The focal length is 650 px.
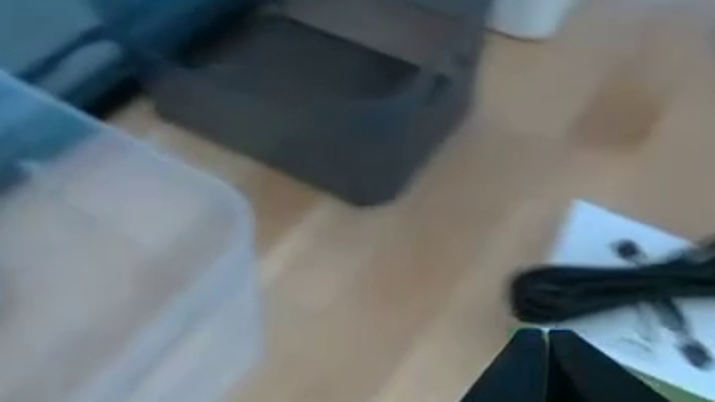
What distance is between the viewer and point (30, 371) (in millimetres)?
313

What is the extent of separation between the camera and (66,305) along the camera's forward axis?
0.34 meters

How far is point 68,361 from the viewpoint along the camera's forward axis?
314mm

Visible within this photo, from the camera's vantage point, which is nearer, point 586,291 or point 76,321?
point 586,291

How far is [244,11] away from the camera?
47.0 cm

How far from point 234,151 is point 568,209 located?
7.74 inches

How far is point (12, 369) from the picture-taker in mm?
314

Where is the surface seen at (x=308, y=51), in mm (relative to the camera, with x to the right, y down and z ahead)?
(-31, -101, 457)

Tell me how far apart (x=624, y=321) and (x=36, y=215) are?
0.31m

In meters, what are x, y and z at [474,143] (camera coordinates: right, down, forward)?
(0.072, -0.035, 0.391)

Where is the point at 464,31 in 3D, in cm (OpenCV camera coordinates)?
(5.6, -8.8, 33.8)

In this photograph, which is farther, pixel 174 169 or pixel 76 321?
pixel 76 321

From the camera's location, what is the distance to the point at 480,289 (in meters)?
0.32

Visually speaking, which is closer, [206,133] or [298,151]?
[298,151]

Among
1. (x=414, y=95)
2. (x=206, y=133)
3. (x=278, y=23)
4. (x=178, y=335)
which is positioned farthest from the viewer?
(x=278, y=23)

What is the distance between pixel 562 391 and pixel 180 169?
0.746ft

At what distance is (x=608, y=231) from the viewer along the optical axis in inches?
12.56

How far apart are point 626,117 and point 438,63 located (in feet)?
0.49

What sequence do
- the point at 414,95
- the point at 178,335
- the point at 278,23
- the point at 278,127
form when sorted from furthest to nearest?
the point at 278,23, the point at 278,127, the point at 414,95, the point at 178,335

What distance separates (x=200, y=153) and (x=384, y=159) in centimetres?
12.3

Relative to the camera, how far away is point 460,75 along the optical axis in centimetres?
35.8

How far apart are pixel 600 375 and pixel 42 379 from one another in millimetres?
291

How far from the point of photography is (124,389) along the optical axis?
0.744ft
